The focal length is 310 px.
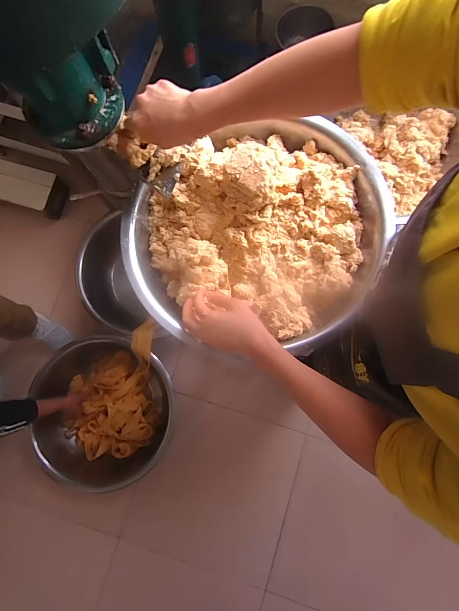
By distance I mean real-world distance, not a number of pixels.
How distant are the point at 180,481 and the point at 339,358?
1276 millimetres

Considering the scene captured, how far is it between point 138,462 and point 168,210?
1006mm

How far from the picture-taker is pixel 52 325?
129.2 cm

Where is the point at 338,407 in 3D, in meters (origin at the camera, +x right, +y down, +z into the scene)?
(0.131, 0.123, 0.373)

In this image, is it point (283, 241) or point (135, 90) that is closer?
point (283, 241)

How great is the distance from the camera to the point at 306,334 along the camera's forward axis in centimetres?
51.3

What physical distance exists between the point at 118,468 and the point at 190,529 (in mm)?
499

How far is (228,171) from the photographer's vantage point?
47.9cm

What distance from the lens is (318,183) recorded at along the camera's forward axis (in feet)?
1.673

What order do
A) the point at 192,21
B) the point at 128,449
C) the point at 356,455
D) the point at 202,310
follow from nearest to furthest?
the point at 356,455 < the point at 202,310 < the point at 192,21 < the point at 128,449

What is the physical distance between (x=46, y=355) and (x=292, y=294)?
1.309 metres

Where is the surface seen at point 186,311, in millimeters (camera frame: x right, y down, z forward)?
(-63, 9, 459)

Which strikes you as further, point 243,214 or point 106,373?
point 106,373

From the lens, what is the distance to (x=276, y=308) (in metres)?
0.504

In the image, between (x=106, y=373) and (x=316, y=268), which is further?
(x=106, y=373)

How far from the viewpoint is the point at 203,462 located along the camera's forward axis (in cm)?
161.0

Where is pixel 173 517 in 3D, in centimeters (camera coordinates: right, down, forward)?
(-24.3, 92.3, 134.7)

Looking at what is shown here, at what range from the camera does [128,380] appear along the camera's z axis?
1211 mm

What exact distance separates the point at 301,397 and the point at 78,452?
3.790 ft

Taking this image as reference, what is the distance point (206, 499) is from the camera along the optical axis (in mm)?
1510

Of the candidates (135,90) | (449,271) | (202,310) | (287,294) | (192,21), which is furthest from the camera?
(135,90)

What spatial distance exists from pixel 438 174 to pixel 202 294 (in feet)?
2.336

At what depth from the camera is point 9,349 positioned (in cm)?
127.5
